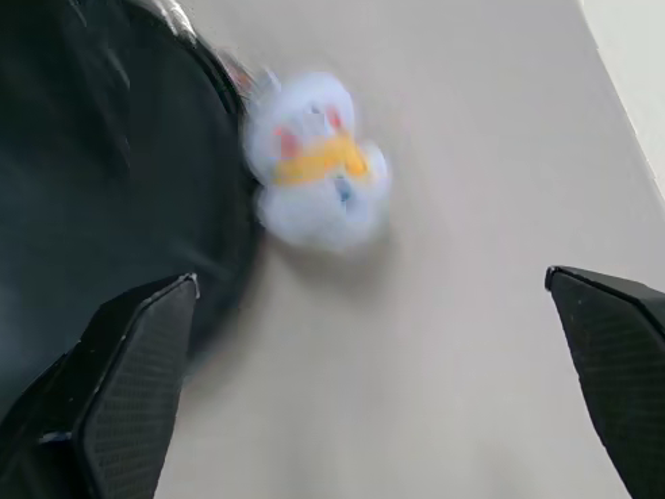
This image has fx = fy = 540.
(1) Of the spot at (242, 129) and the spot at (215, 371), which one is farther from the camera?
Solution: the spot at (242, 129)
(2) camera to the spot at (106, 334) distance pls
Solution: 7.3 cm
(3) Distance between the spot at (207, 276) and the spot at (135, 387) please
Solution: 11.5 cm
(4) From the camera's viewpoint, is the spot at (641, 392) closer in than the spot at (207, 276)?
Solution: yes
